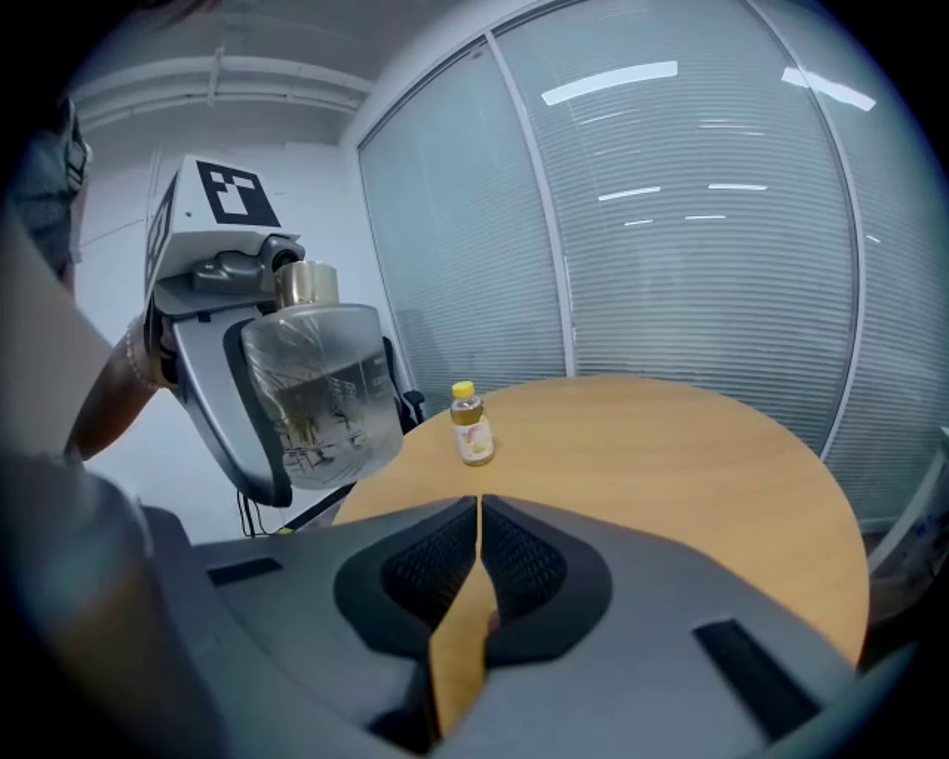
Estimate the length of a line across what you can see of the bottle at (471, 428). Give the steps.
Actual span ≈ 17.1 cm
Opposite edges: (460, 383), (480, 464)
Span in the image = √((480 - 460)² + (464 - 383)²) = 83 px
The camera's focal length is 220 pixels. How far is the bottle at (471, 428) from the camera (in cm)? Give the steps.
Depth = focal length · actual span / span in the image = 220 · 17.1 / 83 = 45.3 cm
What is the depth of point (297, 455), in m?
0.083
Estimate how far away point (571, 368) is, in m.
0.843
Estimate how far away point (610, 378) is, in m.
0.720
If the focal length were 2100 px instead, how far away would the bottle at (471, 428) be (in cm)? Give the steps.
Depth = focal length · actual span / span in the image = 2100 · 17.1 / 83 = 432.7 cm
